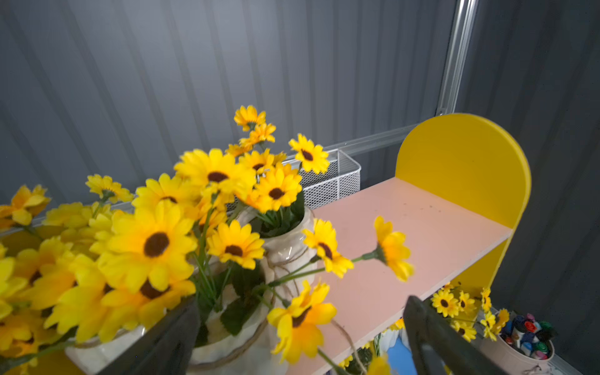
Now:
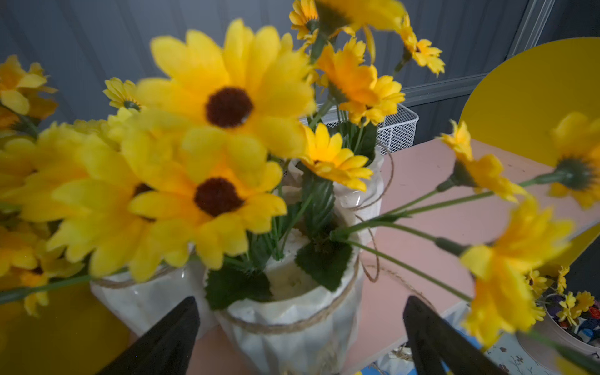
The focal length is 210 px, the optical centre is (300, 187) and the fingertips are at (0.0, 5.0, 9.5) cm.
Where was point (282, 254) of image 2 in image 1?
[221, 307]
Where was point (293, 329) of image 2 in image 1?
[216, 365]
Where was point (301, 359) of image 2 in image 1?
out of view
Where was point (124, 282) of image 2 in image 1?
[93, 342]
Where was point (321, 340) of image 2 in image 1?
[243, 372]
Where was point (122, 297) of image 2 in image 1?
[92, 355]
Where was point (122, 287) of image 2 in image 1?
[92, 347]
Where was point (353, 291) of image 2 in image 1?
[263, 334]
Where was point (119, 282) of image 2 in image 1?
[89, 343]
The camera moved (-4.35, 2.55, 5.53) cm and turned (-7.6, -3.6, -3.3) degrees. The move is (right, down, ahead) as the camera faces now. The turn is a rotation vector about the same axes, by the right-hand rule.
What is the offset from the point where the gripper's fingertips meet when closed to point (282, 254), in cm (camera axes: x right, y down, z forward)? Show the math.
In image 1: (221, 307)
Lens distortion: small
Corrected for the turn = (221, 307) rotated by (7.6, 3.6, 3.3) degrees = (235, 267)
Parallax in x = 235 - 282 = -47 px
Pixels from centre = 235 - 300 = -65 px
Depth = (focal length * move right - pixels from centre * move ahead) / parallax = (210 * (-4.35) - (-65) * 5.53) / (-47) = (-913.5 - (-359.45)) / (-47) = -554.05 / (-47) = 11.8 cm
Right of the camera ~ -1.0 cm
Down from the camera ~ 3.5 cm
Offset = (right, down, depth) - fingertips = (-1.0, 3.5, 11.8) - (0.0, 5.0, 9.5) = (-1.0, -1.5, 2.3) cm
Between the fingers? no
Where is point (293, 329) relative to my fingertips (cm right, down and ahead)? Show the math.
In image 1: (216, 365)
Lens distortion: small
Corrected for the turn = (216, 365) rotated by (7.6, 3.6, 3.3) degrees = (230, 315)
Parallax in x = 230 - 293 = -63 px
Pixels from centre = 230 - 300 = -70 px
Depth = (focal length * move right - pixels from centre * move ahead) / parallax = (210 * (-4.35) - (-70) * 5.53) / (-63) = (-913.5 - (-387.1)) / (-63) = -526.4 / (-63) = 8.4 cm
Right of the camera ~ -0.2 cm
Down from the camera ~ 5.3 cm
Offset = (right, down, depth) - fingertips = (-0.2, 5.3, 8.4) - (0.0, 5.0, 9.5) = (-0.2, 0.3, -1.1) cm
Between the fingers? yes
